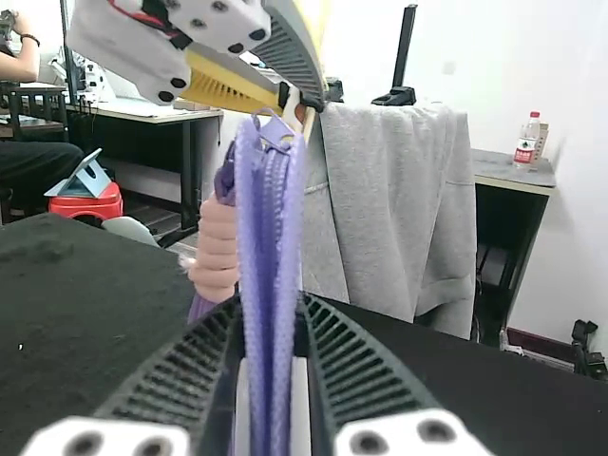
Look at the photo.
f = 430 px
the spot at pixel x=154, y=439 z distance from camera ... 3 inches
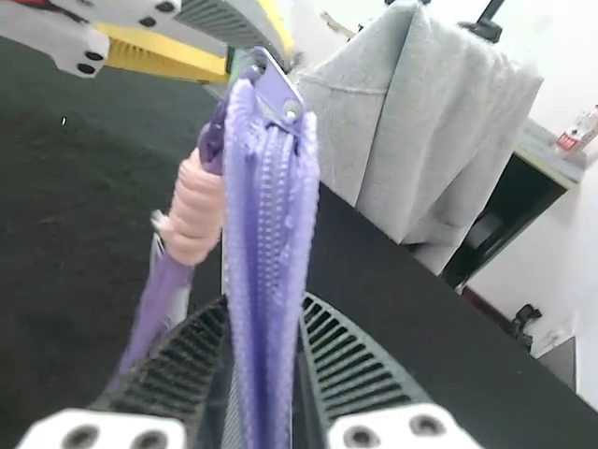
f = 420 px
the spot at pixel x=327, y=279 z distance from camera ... 17 inches
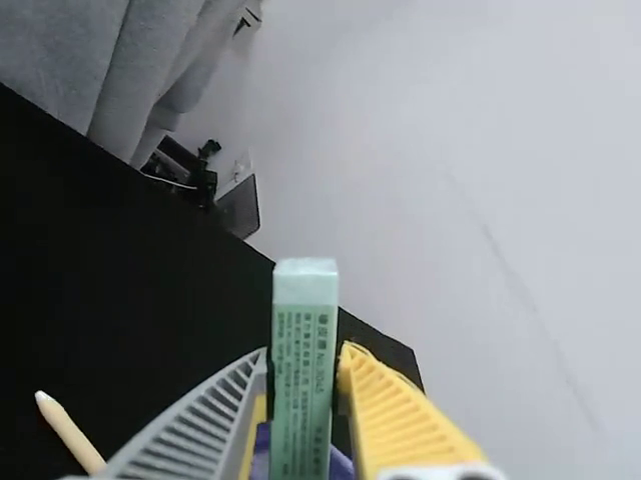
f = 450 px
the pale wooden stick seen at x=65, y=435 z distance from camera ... 11 inches
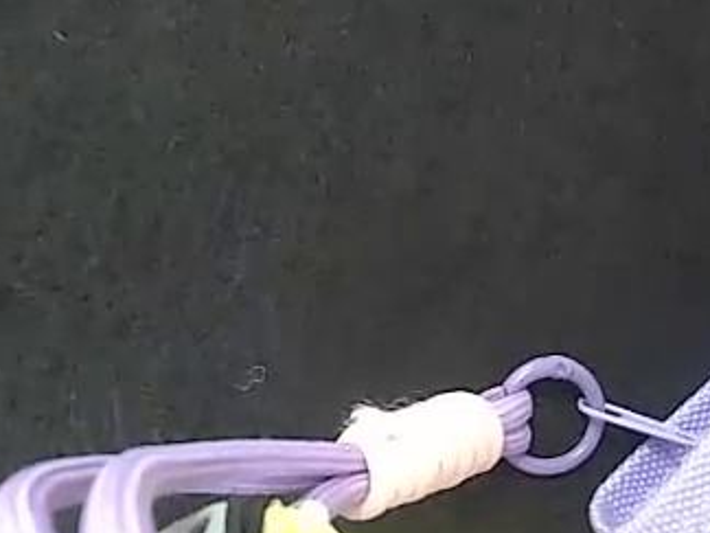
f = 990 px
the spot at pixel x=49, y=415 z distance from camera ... 7 inches
